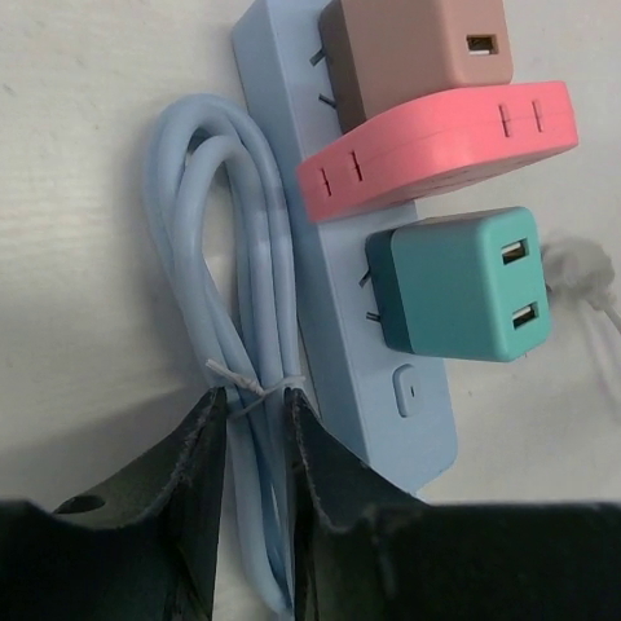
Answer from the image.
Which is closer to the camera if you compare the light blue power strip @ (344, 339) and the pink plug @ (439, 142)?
the pink plug
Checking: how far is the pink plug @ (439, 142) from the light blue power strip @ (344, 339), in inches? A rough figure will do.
3 in
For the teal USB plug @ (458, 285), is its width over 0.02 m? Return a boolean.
true
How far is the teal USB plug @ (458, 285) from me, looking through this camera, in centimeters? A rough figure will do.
14 cm
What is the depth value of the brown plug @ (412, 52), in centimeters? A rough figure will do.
13 cm
